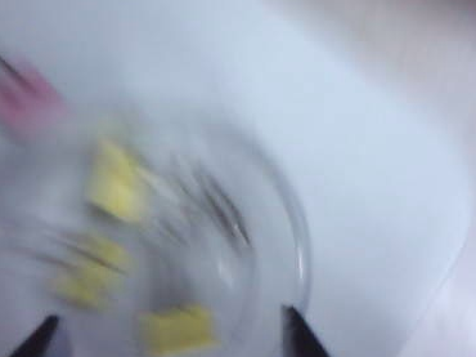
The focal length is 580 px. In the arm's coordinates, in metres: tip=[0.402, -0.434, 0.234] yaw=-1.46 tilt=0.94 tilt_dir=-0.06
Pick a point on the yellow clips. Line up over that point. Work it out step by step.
Yellow clips: at (176, 331)
Going straight down, the gripper lands at: (116, 343)
Error right in the picture ≈ 0.024 m
Error up in the picture ≈ 0.004 m
Picture right, in the arm's axes = (cos(yaw), sin(yaw)) = (cos(-1.46), sin(-1.46)) = (0.111, -0.994)
Picture up, in the arm's axes = (-sin(yaw), cos(yaw)) = (0.994, 0.111)
Move = error right × picture right + error up × picture up = 0.024 × (0.111, -0.994) + 0.004 × (0.994, 0.111) = (0.007, -0.023) m
Goal = tip + move = (0.402, -0.434) + (0.007, -0.023) = (0.409, -0.457) m
Distance to move = √(0.007² + (-0.023)²) = 0.024 m
Already lined up (within 0.02 m)? 0.024 ≥ 0.02, so no
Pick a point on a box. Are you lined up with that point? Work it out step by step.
Box: at (260, 210)
Going straight down, the gripper lands at: (116, 343)
Error right in the picture ≈ 0.059 m
Error up in the picture ≈ 0.056 m
Picture right, in the arm's axes = (cos(yaw), sin(yaw)) = (cos(-1.46), sin(-1.46)) = (0.111, -0.994)
Picture up, in the arm's axes = (-sin(yaw), cos(yaw)) = (0.994, 0.111)
Move = error right × picture right + error up × picture up = 0.059 × (0.111, -0.994) + 0.056 × (0.994, 0.111) = (0.062, -0.052) m
Goal = tip + move = (0.402, -0.434) + (0.062, -0.052) = (0.464, -0.486) m
Distance to move = √(0.062² + (-0.052)²) = 0.081 m
Lined up (within 0.02 m)? 0.081 ≥ 0.02, so no
